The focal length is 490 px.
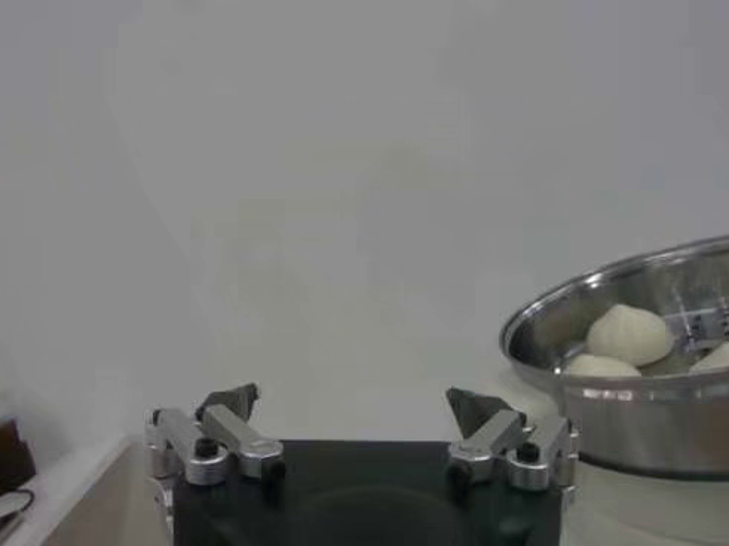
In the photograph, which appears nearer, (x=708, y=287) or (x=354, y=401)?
(x=708, y=287)

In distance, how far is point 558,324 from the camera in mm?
533

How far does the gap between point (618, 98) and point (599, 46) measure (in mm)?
72

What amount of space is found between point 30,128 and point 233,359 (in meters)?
0.425

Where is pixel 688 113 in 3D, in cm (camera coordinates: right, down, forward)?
(42.5, -21.0, 66.5)

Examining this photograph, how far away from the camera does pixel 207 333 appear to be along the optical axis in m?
0.684

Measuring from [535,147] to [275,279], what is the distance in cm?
39.4

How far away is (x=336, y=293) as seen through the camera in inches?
26.94

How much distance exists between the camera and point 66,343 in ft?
2.220

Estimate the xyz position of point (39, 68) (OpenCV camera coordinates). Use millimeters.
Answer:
(-441, -276, 631)

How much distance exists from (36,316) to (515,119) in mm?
723

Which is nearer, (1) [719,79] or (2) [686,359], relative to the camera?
(2) [686,359]

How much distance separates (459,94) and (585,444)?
0.462 meters

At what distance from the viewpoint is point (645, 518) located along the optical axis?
1.201ft

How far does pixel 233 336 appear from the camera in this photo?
27.03 inches

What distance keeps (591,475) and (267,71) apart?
22.89 inches

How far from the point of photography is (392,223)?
67.4 cm

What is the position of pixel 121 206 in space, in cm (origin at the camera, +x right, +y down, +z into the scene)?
(-33.9, -9.2, 65.7)

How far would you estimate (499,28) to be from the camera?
0.644 meters

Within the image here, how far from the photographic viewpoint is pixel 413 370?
0.704 metres
